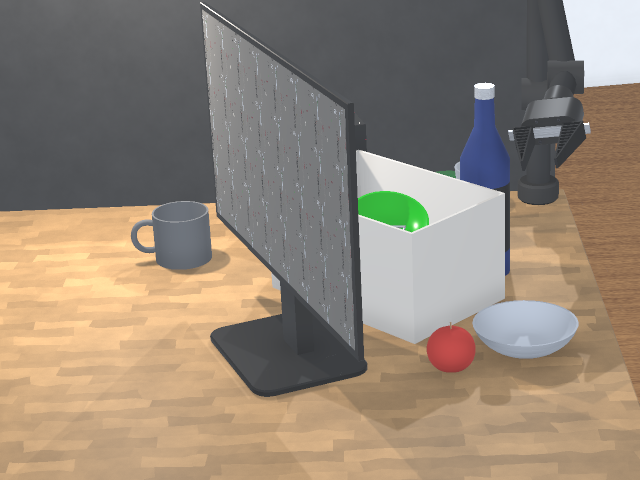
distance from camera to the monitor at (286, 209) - 2.16 m
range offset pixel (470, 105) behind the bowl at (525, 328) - 0.67 m
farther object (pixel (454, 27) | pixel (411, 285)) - pixel (454, 27)
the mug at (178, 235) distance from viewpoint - 2.57 m
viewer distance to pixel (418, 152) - 3.02 m
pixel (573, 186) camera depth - 4.95 m
